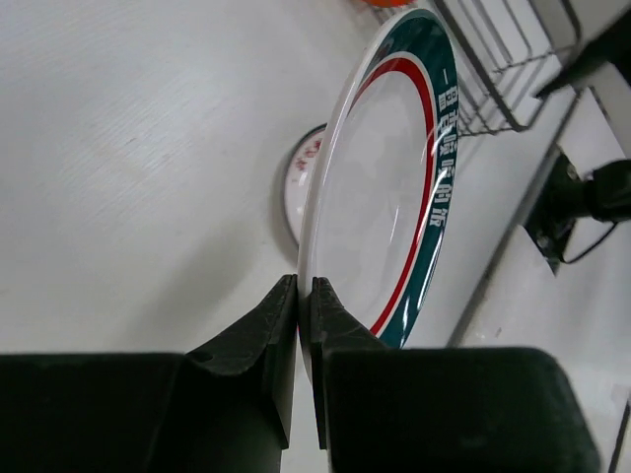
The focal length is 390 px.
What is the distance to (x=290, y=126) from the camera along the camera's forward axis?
0.405 m

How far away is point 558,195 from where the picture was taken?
640 millimetres

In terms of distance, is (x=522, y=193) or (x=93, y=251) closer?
(x=93, y=251)

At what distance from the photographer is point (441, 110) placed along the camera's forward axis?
0.241m

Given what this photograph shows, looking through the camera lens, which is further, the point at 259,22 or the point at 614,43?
the point at 259,22

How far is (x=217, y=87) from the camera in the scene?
1.203ft

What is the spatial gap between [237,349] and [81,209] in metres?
0.283

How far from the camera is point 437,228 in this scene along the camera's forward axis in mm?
277

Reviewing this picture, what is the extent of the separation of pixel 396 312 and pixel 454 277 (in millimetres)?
299

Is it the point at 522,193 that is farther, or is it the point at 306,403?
the point at 522,193

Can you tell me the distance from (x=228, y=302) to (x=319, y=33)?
31.3 centimetres

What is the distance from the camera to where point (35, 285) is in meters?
0.278

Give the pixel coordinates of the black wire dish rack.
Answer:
(503, 80)

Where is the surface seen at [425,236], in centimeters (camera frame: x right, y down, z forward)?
(7.6, -0.4, 27.3)

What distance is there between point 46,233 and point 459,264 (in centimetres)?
46.9

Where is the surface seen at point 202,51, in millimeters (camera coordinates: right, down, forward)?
(-109, -180, 362)

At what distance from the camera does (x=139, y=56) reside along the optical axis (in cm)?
33.2

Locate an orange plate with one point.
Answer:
(389, 3)

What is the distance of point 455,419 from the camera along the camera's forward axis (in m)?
0.030
